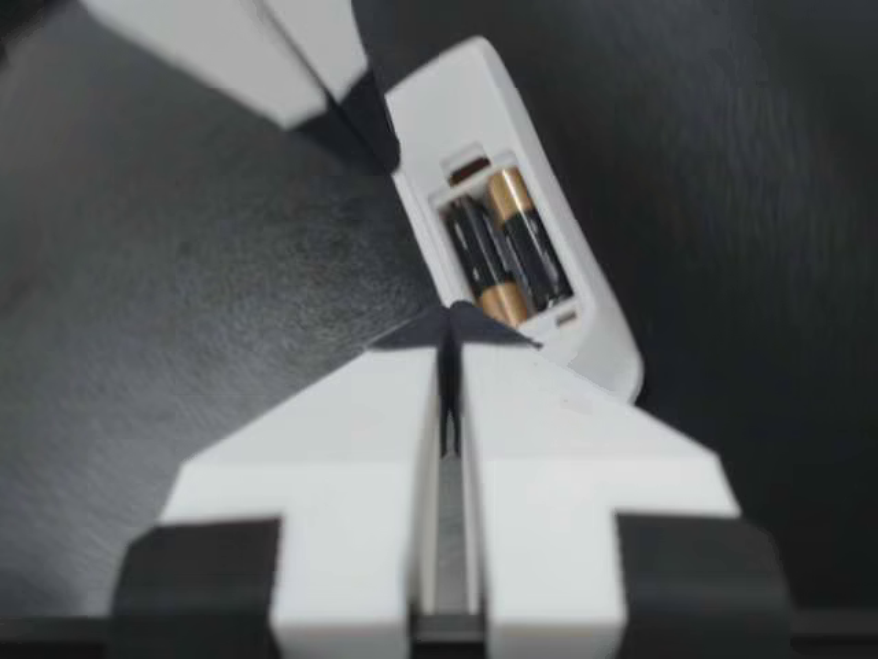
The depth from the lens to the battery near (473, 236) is 28 centimeters.
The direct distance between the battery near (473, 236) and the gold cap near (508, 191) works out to 2 centimeters.
